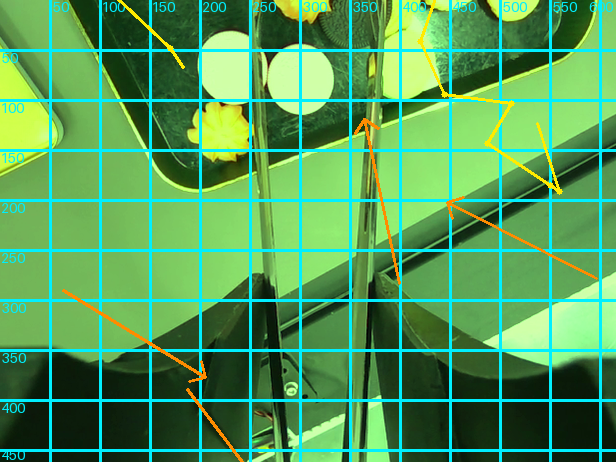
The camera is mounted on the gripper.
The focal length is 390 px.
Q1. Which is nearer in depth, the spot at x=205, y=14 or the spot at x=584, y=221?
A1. the spot at x=205, y=14

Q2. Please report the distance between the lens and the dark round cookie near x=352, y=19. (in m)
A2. 0.245 m

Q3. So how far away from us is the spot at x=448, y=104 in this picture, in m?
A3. 0.293 m

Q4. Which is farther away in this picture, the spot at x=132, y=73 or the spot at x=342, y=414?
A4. the spot at x=342, y=414

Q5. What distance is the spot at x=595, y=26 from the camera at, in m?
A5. 0.281 m

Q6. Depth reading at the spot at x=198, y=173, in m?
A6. 0.284 m

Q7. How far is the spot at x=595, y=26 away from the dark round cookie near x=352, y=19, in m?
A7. 0.188 m

